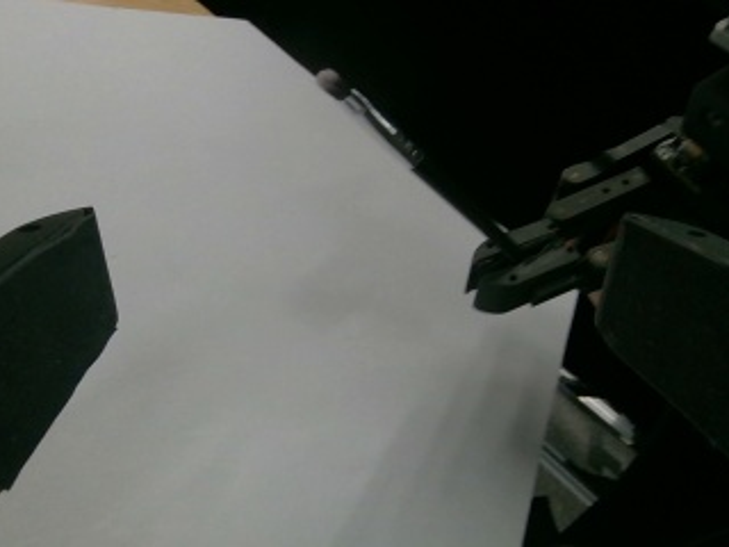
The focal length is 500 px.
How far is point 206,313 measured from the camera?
25.0 cm

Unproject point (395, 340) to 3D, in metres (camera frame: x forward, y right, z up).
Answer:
(0.322, 0.019, -0.043)

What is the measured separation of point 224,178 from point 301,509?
229 mm

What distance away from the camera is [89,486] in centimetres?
16.6

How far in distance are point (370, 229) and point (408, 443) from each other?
0.192 m

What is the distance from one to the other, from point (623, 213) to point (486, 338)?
0.605 ft

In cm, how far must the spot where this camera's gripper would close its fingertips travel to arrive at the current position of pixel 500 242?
11.0

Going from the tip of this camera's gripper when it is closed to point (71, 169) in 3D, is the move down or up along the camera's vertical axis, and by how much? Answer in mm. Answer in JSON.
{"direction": "up", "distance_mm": 55}

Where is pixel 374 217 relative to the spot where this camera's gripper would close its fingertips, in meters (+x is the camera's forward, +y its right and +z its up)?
(0.318, 0.011, 0.043)

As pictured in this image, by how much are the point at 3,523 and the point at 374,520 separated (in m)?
0.142

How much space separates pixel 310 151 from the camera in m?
0.444

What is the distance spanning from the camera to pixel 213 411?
0.213 meters

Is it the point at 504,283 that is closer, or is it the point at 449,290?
the point at 504,283

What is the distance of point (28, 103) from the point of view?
28.7 centimetres

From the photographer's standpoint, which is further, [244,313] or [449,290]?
[449,290]

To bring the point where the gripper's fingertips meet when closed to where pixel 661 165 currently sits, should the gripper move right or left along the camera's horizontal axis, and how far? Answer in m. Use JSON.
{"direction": "right", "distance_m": 0.131}

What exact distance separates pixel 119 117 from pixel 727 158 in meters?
0.342

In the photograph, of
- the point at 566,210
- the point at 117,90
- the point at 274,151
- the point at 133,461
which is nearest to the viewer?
the point at 133,461

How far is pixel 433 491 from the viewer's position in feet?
0.826

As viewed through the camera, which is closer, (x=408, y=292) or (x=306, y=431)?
(x=306, y=431)

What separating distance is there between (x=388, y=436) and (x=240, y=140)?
26.0cm

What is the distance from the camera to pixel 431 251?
44.2cm

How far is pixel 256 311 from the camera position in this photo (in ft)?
0.889

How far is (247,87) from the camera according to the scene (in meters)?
0.465

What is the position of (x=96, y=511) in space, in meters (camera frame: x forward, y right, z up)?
(0.162, -0.092, -0.082)

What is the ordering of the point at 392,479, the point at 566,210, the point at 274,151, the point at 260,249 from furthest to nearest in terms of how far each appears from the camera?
the point at 274,151, the point at 260,249, the point at 392,479, the point at 566,210

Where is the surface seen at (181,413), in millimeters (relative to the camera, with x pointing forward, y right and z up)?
(204, -78, -59)
